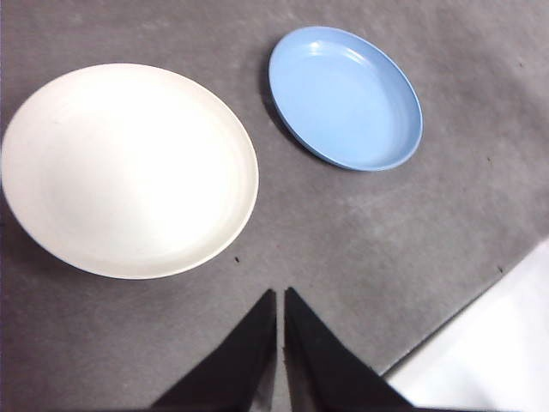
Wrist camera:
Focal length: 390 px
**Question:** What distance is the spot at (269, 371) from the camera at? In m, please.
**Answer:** Approximately 0.101 metres.

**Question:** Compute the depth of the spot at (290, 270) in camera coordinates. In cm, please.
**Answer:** Close to 36.9 centimetres.

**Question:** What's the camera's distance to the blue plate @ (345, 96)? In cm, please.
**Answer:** 48.3 centimetres.

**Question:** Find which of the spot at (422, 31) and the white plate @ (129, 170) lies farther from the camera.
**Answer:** The spot at (422, 31) is more distant.

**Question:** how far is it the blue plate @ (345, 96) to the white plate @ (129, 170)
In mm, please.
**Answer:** Estimated: 275 millimetres.

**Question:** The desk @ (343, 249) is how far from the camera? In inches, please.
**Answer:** 15.7 inches, roughly.

